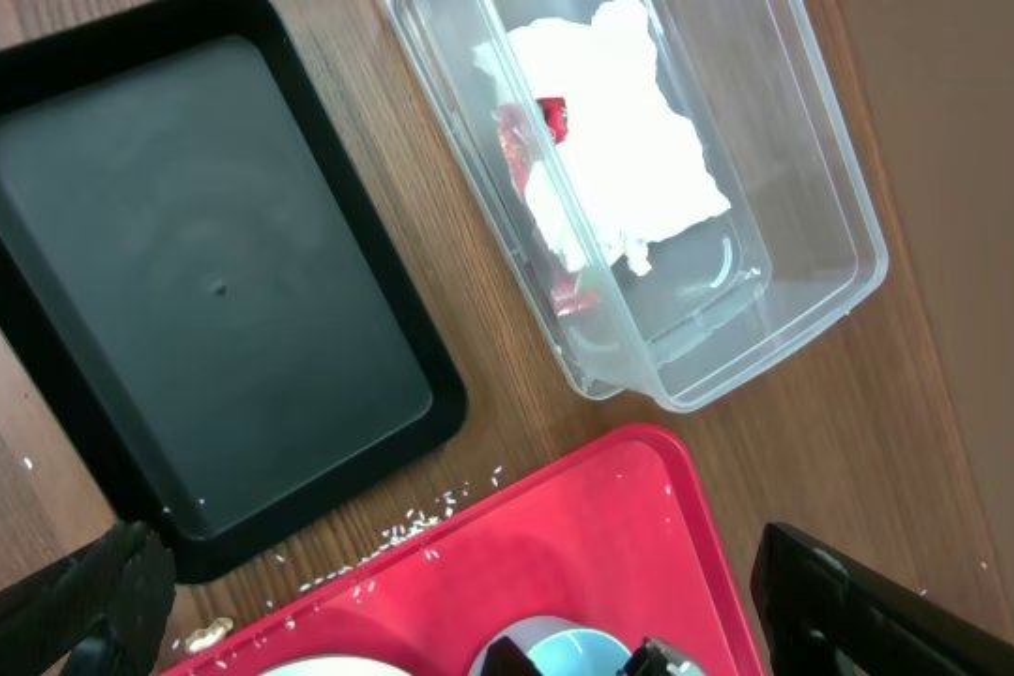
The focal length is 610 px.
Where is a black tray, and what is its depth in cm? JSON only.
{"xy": [121, 158], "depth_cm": 32.8}
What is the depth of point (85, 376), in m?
0.32
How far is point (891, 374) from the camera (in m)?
0.52
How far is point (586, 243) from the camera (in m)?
0.31
